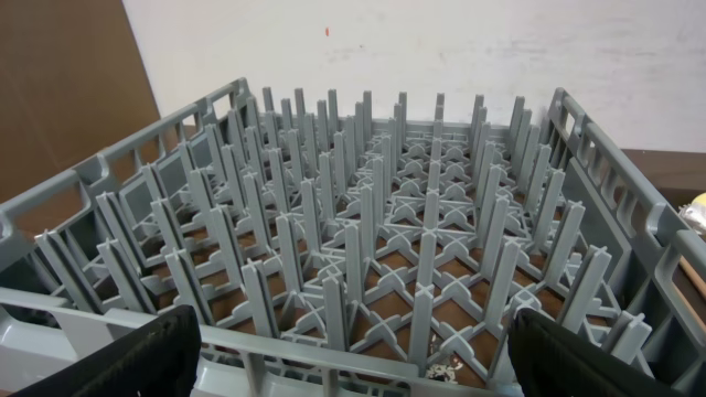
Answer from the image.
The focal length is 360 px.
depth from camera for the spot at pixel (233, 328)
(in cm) Looks like 27.6 centimetres.
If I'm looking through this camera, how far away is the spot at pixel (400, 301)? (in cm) That's 29.3 centimetres.
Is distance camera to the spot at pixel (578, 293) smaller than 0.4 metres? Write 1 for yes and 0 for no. 1
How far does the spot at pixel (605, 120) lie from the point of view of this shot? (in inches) It's roughly 21.2 inches from the lens.
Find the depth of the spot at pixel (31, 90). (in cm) 46.7 centimetres.
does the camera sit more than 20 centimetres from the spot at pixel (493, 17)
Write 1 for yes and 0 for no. 1
